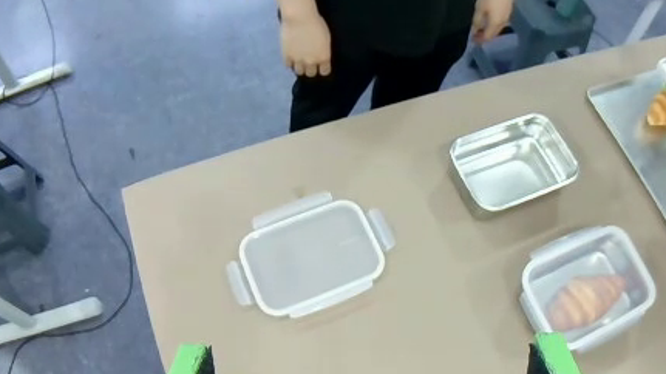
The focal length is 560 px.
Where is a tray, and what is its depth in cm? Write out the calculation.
Location: (512, 163)
Edges: (460, 182), (565, 143)
Span in pixels = sqrt((565 - 460)^2 + (182 - 143)^2) = 112 px
Physical span: about 17.9 cm
Depth = focal length * physical span / span in pixels = 560 * 17.9 / 112 = 89.5 cm
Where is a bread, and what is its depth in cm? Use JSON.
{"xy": [586, 299], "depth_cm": 74.4}
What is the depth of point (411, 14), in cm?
82.5
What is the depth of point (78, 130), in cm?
186.4
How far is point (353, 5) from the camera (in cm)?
81.8
